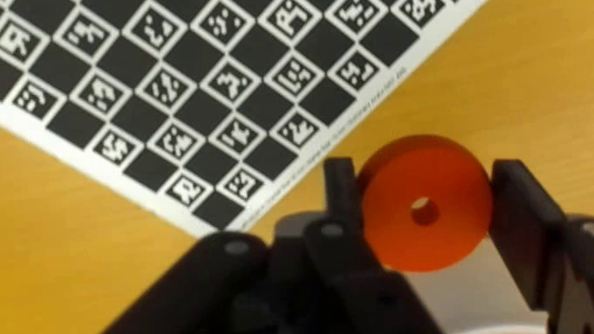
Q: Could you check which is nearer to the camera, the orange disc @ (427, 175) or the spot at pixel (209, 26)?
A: the orange disc @ (427, 175)
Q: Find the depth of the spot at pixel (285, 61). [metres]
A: 0.276 m
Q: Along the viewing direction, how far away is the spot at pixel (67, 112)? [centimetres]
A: 28.3 cm
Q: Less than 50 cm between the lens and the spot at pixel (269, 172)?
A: yep
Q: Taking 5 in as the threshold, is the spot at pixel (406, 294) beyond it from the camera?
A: nope
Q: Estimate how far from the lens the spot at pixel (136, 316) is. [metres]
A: 0.102 m
